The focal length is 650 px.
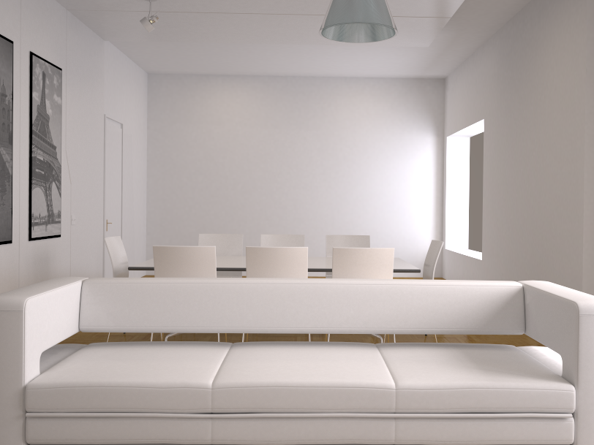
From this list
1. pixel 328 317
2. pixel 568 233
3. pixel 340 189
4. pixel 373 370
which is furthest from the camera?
pixel 340 189

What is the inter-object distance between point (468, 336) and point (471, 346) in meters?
2.99

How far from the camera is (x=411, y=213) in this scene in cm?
1133

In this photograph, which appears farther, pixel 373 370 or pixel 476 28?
pixel 476 28

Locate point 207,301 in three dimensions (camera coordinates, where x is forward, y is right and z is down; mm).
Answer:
(3286, -449, 397)

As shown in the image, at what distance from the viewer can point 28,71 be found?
20.1 ft

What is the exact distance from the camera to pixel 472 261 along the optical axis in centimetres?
931

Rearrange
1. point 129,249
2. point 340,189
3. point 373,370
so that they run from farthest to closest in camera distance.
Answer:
1. point 340,189
2. point 129,249
3. point 373,370

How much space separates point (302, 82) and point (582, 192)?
6.57 m

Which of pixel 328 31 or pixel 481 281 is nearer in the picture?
pixel 481 281

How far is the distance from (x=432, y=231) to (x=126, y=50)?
230 inches

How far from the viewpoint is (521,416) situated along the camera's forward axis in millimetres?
2636

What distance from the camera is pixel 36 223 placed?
6323 millimetres

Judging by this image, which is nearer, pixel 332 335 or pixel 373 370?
pixel 373 370

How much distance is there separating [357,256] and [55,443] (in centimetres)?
273

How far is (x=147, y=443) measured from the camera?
8.82 ft

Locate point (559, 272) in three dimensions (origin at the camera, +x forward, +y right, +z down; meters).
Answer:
(6.07, 2.50, 0.48)

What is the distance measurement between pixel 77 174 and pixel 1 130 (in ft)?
6.26

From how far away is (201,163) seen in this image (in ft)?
37.3

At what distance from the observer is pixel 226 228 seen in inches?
448

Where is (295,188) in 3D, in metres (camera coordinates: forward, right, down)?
(11.34, -0.02, -0.60)

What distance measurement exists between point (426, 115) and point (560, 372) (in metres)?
8.83

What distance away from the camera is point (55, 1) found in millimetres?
6764
